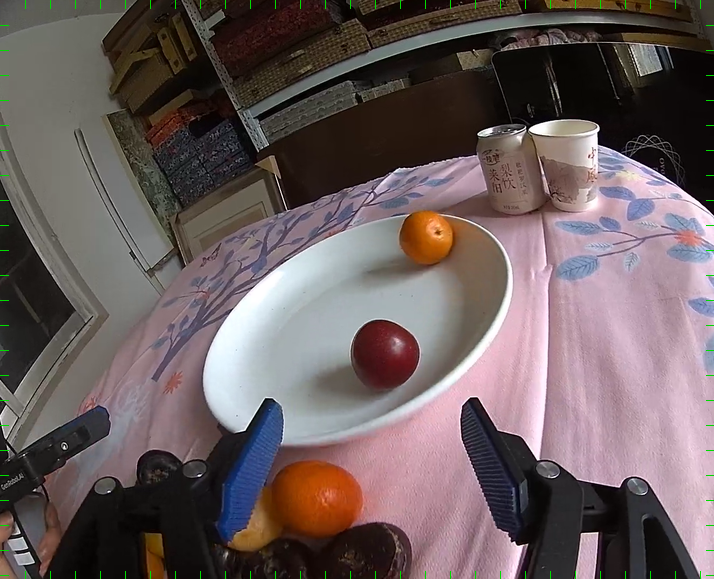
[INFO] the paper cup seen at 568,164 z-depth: 9.7 inches
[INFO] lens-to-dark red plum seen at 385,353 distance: 7.0 inches
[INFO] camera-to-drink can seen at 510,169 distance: 11.5 inches
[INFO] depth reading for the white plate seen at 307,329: 11.6 inches
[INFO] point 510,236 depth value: 11.4 inches
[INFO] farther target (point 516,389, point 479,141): Point 479,141
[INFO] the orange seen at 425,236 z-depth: 10.8 inches
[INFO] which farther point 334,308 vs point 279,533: Point 334,308
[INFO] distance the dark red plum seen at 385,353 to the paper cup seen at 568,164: 9.7 inches
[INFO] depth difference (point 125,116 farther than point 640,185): 38.0 inches
